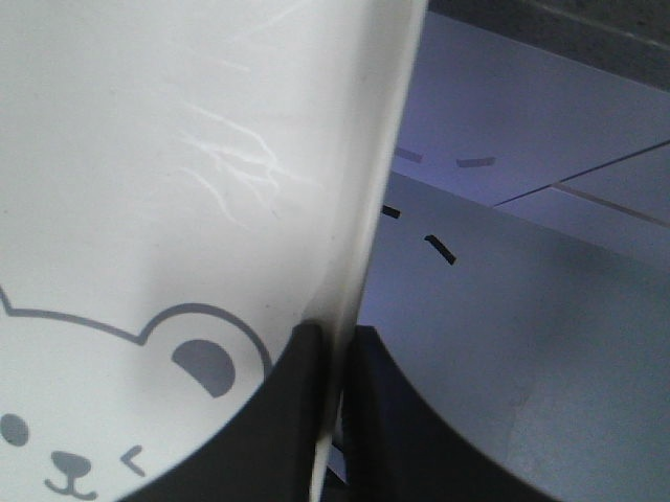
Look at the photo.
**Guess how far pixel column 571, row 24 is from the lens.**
0.299 meters

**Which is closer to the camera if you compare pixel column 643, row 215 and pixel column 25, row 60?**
Pixel column 25, row 60

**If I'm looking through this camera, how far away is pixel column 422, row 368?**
1.064 meters

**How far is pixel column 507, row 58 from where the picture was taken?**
0.372 meters

